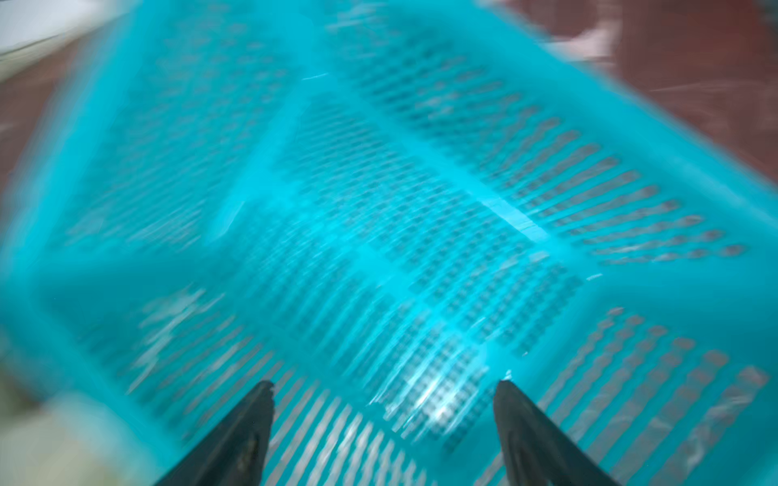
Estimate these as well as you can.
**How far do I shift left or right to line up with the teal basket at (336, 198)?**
4.1 cm to the left

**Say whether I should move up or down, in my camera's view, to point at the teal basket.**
up

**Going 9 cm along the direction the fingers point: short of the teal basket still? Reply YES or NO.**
YES

